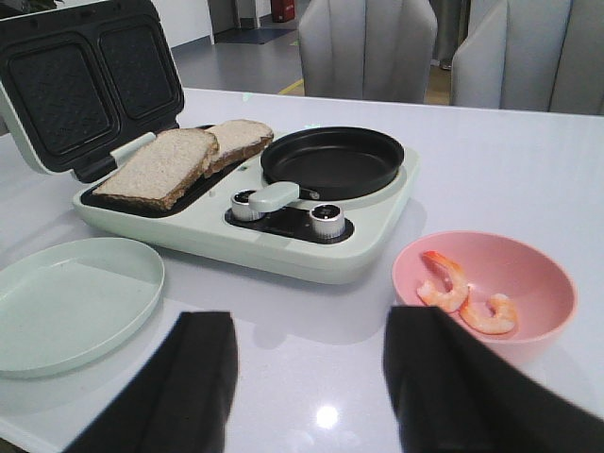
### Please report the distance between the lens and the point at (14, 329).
43 centimeters.

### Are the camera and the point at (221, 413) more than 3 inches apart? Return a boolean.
True

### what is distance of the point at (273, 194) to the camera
42 centimeters.

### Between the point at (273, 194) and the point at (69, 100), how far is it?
29 centimeters.

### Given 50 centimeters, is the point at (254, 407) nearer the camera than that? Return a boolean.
True

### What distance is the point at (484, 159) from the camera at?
67 centimeters.

